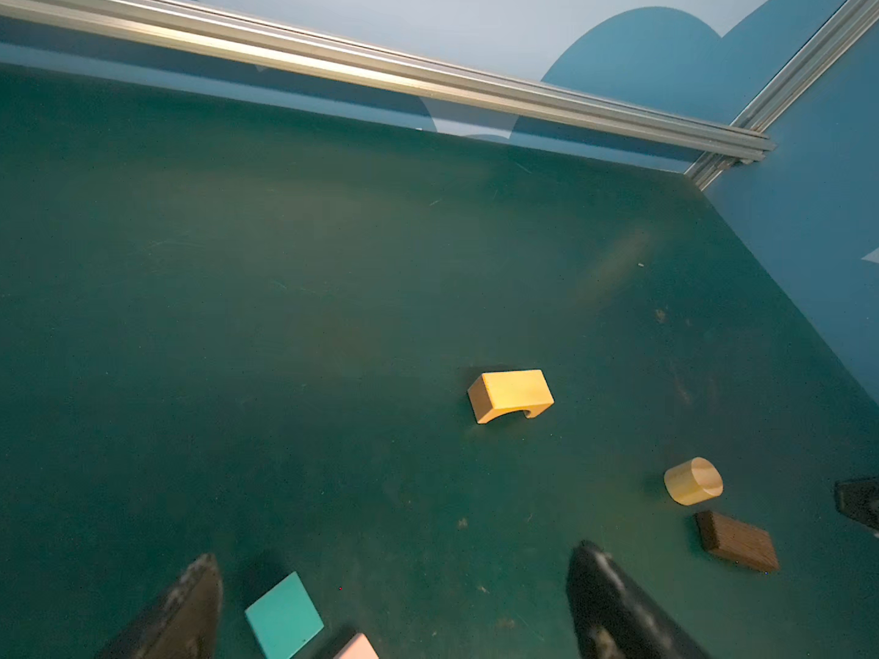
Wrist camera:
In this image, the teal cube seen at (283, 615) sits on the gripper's left.
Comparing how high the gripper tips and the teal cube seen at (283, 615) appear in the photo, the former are higher.
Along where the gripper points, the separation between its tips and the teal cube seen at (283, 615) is 66 mm.
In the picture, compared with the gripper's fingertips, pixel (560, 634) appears lower.
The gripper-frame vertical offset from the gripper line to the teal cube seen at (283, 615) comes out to 127 mm down.
